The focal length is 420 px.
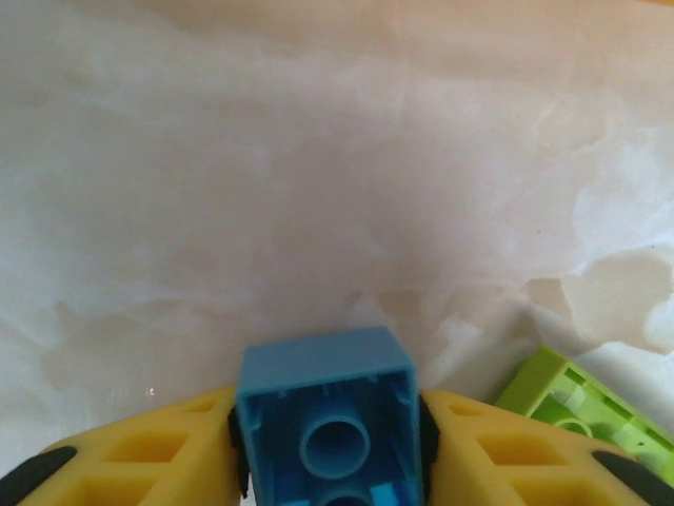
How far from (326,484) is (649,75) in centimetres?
11.3

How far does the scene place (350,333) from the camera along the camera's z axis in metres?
0.09

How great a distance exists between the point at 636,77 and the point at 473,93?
1.55 inches

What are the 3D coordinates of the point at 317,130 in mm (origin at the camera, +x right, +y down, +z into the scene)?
(-3, -26, 87)

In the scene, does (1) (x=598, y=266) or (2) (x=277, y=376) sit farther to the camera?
(1) (x=598, y=266)

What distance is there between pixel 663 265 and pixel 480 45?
72mm

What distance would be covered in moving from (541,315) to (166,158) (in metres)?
0.09

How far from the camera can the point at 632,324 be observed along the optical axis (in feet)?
0.34

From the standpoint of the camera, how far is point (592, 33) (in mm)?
90

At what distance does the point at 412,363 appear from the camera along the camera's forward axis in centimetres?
7.4

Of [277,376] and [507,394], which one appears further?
[507,394]

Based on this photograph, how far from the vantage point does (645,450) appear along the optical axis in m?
0.10

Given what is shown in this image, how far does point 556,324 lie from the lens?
0.10 meters

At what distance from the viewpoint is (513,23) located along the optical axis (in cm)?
8.8

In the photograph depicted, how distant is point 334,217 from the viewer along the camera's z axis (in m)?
0.09

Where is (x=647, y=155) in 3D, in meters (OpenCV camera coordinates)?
(0.075, -0.024, 0.097)
